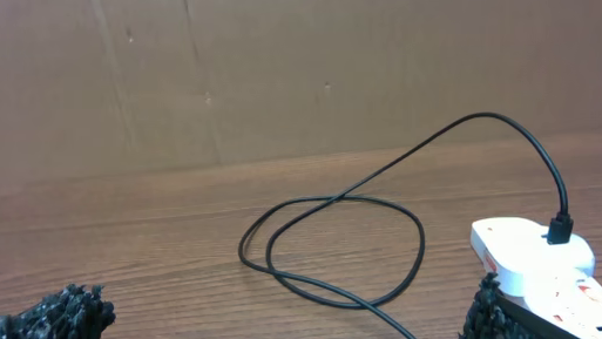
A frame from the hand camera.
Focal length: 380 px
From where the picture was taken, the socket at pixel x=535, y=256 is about 29 cm away.
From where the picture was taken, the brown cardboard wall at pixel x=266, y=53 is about 57 cm away.
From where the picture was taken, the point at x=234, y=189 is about 56 cm away.
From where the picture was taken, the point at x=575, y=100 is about 59 cm away.
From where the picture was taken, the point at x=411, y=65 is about 57 cm away.
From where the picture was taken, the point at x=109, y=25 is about 56 cm away.
